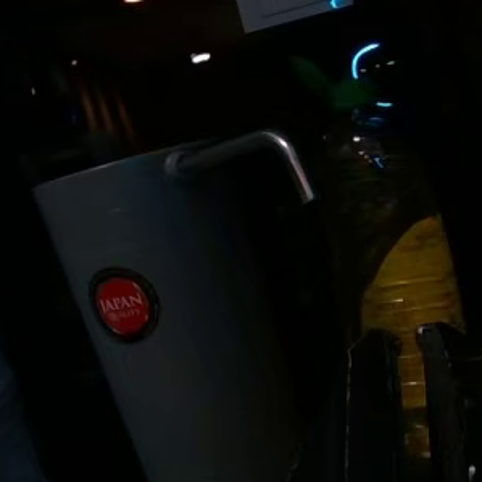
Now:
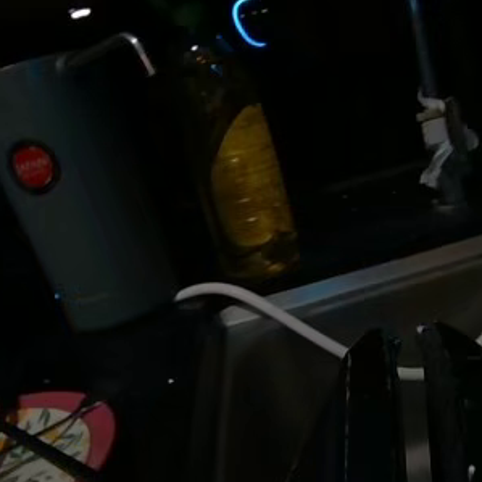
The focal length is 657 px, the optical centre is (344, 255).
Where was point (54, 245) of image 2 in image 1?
[144, 411]
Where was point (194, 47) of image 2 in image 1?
[356, 138]
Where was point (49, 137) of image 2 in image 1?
[148, 266]
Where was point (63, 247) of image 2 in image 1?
[156, 415]
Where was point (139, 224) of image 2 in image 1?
[262, 384]
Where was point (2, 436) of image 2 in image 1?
out of view
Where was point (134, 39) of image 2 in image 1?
[284, 141]
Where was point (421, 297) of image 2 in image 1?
out of view
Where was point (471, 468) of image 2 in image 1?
on the gripper
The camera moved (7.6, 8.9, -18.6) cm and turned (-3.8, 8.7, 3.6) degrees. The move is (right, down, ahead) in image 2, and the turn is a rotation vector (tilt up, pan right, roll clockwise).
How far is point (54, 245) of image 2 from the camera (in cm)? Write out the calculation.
Same point in image 1: (144, 411)
Lens distortion: small
With the camera's turn undone = (144, 411) rotated by (3.8, -8.7, -3.6) degrees = (42, 389)
Parallax in y = 389 - 245 = 144 px
Pixels from centre = 389 - 255 = 134 px
Depth = (focal length * move down - pixels from centre * move ahead) / parallax = (657 * 8.9 - 134 * (-18.6)) / 144 = (5847.3 - (-2492.4)) / 144 = 8339.7 / 144 = 57.9 cm
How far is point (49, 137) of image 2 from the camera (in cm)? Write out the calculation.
Same point in image 1: (148, 266)
Lens distortion: small
With the camera's turn undone = (148, 266) rotated by (3.8, -8.7, -3.6) degrees = (33, 238)
Parallax in y = 238 - 137 = 101 px
Pixels from centre = 238 - 255 = -17 px
Depth = (focal length * move down - pixels from centre * move ahead) / parallax = (657 * 8.9 - (-17) * (-18.6)) / 101 = (5847.3 - 316.2) / 101 = 5531.1 / 101 = 54.8 cm
